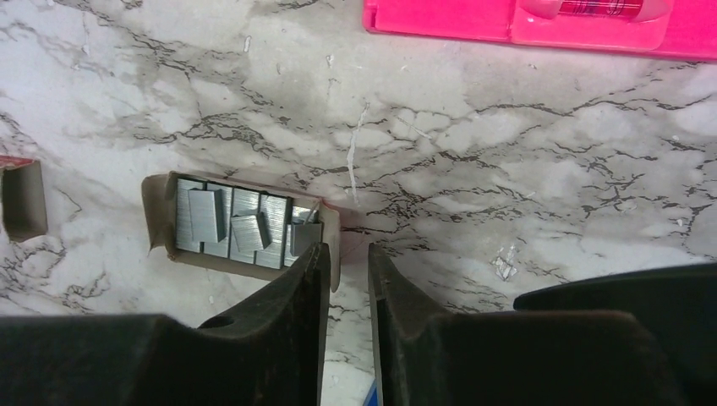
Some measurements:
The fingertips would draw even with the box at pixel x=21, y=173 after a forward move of 4.0 centimeters.
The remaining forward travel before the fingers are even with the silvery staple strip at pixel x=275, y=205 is 2.5 centimeters.
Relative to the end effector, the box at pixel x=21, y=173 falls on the left.
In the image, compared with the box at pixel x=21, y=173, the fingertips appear lower.
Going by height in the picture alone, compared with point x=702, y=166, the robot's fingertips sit lower.
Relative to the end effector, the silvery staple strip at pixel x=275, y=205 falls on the left.
